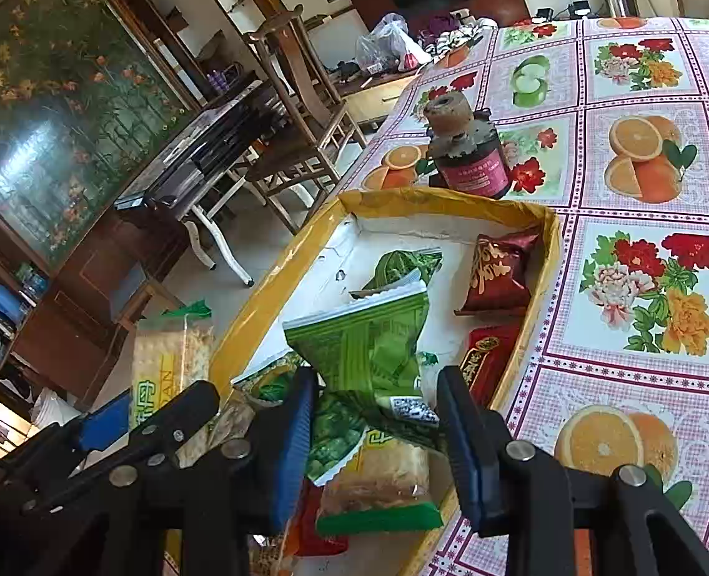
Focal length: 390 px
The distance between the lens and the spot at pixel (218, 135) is 5 ft.
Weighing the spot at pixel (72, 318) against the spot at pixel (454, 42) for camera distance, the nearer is the spot at pixel (454, 42).
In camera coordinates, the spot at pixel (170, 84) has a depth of 9 ft.
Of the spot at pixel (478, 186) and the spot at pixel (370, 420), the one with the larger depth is the spot at pixel (478, 186).
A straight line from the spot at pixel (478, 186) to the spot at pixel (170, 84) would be 11 ft long.
